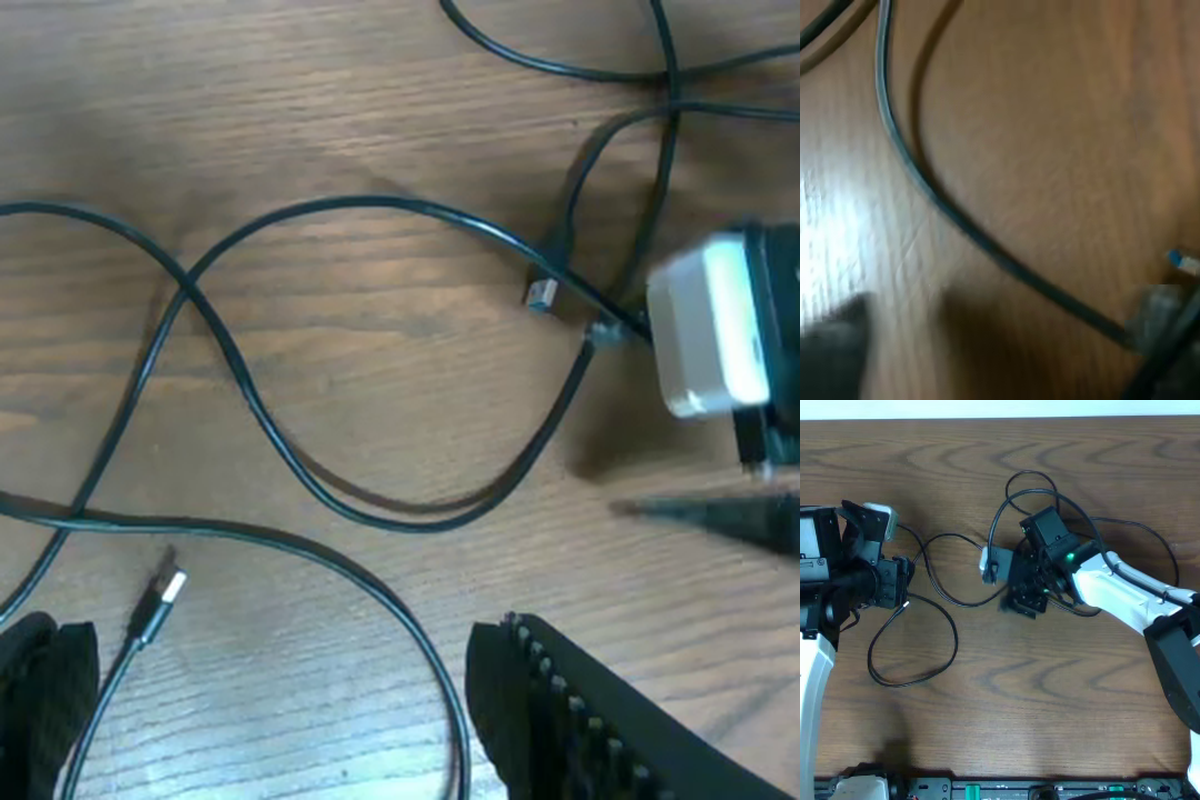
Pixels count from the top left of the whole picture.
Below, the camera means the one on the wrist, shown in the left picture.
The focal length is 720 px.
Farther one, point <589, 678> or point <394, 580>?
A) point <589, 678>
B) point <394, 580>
B) point <394, 580>

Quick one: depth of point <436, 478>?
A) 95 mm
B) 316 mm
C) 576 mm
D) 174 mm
B) 316 mm

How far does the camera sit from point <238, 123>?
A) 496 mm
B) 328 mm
B) 328 mm

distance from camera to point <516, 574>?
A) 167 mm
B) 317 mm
B) 317 mm

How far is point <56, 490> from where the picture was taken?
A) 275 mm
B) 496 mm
A) 275 mm

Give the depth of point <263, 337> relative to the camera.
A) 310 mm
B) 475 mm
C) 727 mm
A) 310 mm

